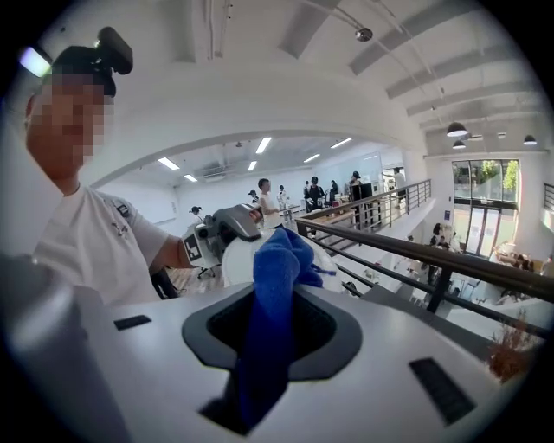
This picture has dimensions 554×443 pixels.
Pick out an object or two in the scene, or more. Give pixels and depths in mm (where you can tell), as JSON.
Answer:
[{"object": "plate", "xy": [239, 259]}, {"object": "cloth", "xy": [272, 285], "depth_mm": 82}]

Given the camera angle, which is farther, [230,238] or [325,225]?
[325,225]

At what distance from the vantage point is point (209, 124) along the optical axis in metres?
1.183

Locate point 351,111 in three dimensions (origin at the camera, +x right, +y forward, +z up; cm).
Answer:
(134.7, 177.7, 195.6)

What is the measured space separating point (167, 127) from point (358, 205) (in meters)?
3.048

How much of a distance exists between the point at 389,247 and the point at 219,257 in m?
0.872

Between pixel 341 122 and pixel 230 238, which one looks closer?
pixel 230 238

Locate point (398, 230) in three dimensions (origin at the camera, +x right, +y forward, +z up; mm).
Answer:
(3066, 2582, -286)

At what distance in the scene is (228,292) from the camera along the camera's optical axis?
3.25 inches

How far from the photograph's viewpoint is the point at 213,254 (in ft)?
0.769

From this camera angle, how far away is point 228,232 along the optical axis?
22.5 centimetres

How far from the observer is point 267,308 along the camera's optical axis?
0.254 ft

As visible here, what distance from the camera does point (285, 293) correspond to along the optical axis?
0.081 metres

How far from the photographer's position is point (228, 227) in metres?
0.192

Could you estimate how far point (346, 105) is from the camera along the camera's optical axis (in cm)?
173.2

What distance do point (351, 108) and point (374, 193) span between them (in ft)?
6.819

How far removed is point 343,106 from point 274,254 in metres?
2.807

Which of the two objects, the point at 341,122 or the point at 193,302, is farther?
the point at 341,122
